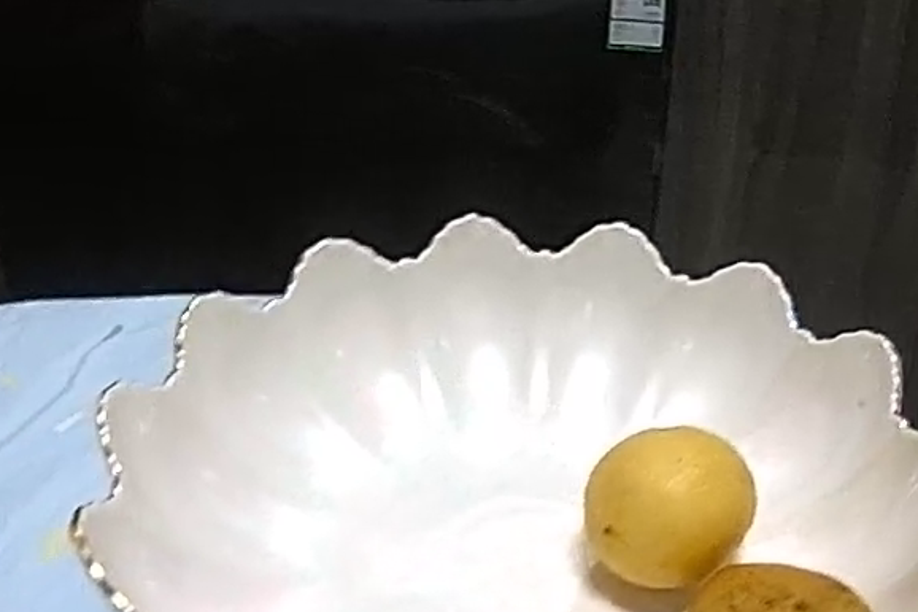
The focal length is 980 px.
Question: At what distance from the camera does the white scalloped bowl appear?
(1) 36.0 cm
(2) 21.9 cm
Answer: (1)

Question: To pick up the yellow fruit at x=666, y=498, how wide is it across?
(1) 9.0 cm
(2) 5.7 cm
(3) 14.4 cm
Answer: (2)

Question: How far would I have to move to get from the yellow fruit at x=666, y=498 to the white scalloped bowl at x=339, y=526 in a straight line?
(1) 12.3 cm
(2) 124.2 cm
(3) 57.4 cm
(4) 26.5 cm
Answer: (1)

